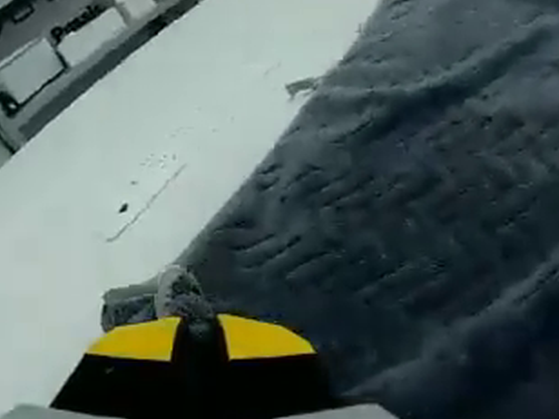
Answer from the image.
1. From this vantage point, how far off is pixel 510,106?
about 192mm
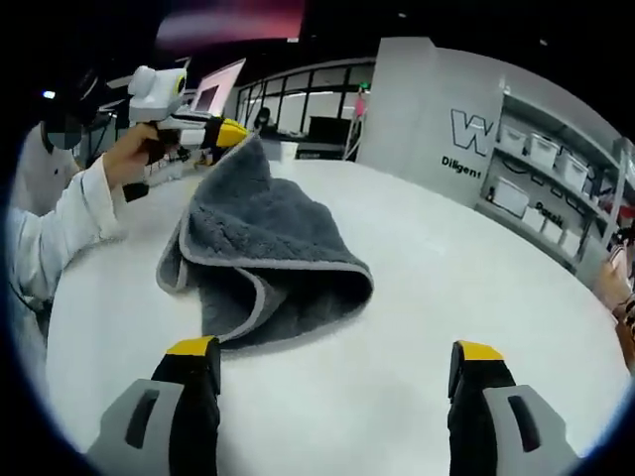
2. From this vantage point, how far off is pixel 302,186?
about 523mm
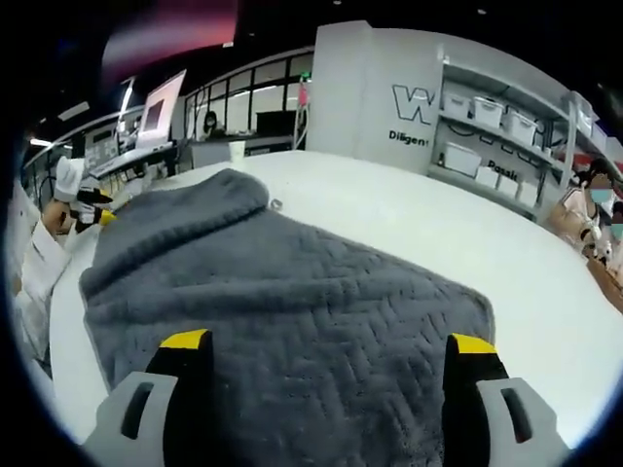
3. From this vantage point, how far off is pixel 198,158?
about 2326mm
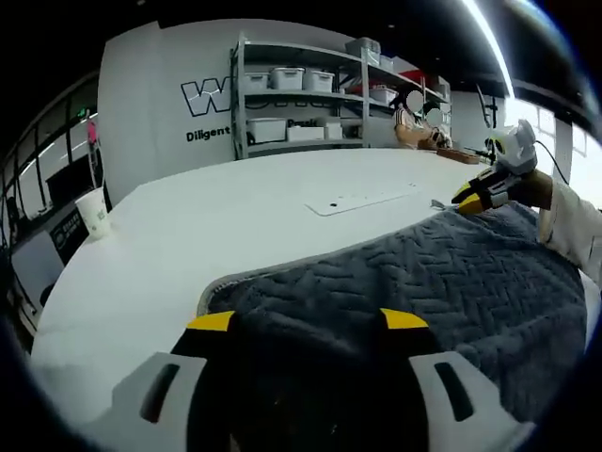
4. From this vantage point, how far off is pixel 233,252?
about 192mm
